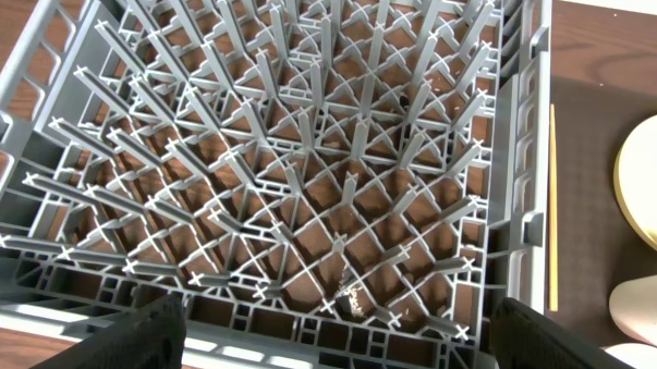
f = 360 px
<question>Work out how far the spot at x=574, y=340 is from the camera's viewpoint. [inches]</question>
<answer>Approximately 3 inches.</answer>
<question>what is distance between the spot at x=172, y=236 and the spot at x=491, y=280
[inches]</question>
<answer>Approximately 13 inches.</answer>
<question>Depth reading at the spot at x=328, y=302 (inches)?</question>
<answer>Approximately 14 inches.</answer>
